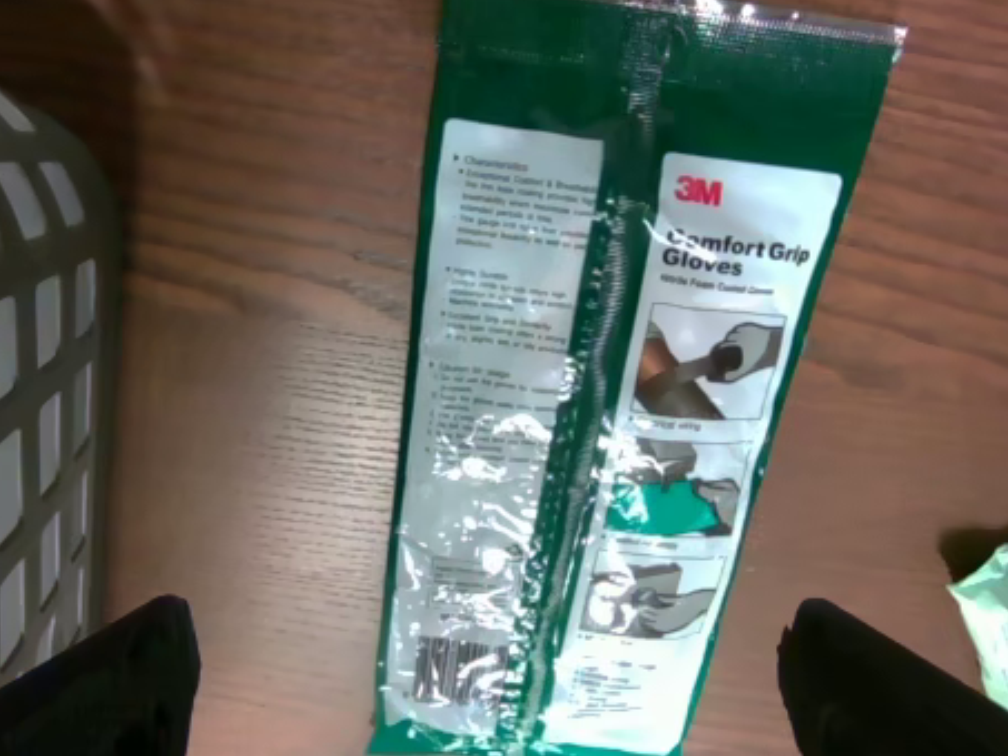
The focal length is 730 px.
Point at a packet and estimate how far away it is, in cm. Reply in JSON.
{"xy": [653, 123], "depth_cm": 22.5}
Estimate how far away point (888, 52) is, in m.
0.223
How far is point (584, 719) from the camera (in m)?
0.304
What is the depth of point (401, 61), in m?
0.225
